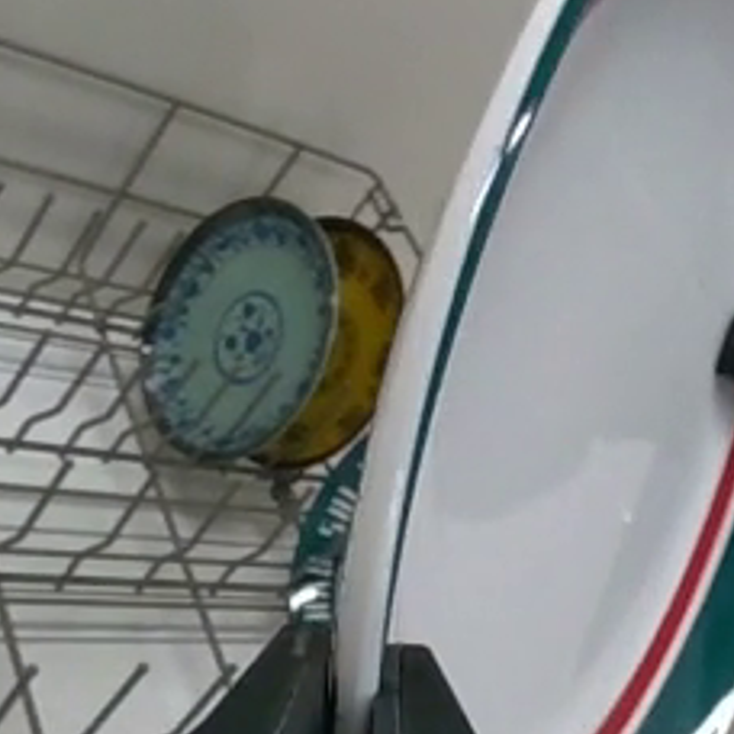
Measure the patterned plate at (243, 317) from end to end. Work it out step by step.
Actual size ≈ 14.8 cm
Opposite edges: (202, 459), (276, 199)
Apparent size = √((276 - 202)² + (459 - 199)²) = 270 px
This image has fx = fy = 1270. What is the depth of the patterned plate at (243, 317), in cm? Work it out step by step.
Distance = focal length · actual size / apparent size = 1270 · 14.8 / 270 = 69.6 cm
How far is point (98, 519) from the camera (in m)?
0.671
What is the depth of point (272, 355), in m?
0.694
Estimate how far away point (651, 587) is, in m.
0.261
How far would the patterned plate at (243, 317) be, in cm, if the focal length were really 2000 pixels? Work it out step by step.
Distance = focal length · actual size / apparent size = 2000 · 14.8 / 270 = 109.6 cm
